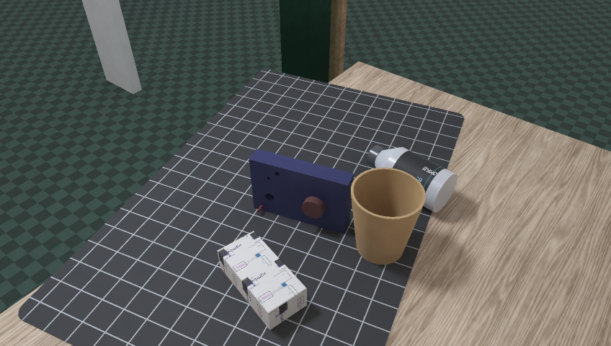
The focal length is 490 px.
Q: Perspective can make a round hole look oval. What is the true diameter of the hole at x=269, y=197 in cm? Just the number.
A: 1.2
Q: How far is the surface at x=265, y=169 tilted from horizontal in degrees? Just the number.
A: 90
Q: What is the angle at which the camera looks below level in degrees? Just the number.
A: 41
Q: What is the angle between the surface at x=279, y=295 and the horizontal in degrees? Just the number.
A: 0
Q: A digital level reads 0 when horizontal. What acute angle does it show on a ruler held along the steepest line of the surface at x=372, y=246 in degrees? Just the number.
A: 82
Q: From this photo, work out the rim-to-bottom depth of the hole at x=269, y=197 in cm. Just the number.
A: 0.6
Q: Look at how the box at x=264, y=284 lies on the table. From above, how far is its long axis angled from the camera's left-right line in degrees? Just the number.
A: 52
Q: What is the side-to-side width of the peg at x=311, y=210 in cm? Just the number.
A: 2.7
